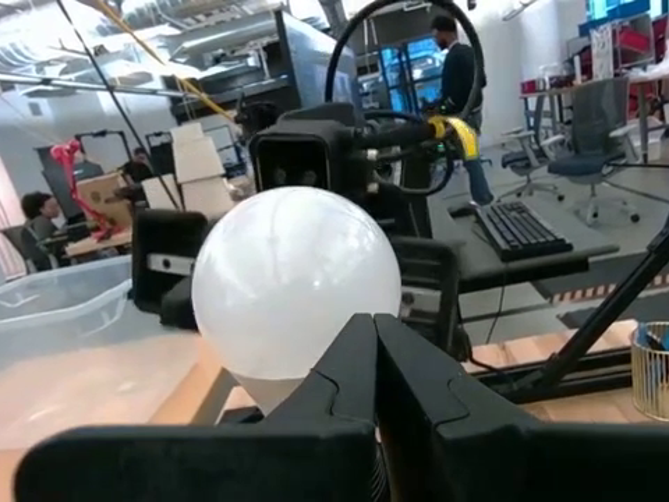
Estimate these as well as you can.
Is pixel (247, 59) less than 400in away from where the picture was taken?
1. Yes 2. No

1. Yes

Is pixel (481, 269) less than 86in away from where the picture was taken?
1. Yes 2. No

1. Yes

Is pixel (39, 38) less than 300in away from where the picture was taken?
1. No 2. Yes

2. Yes

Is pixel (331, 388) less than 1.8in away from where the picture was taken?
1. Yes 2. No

2. No

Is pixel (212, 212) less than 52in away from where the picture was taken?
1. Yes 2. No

2. No

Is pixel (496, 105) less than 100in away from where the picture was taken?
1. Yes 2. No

2. No

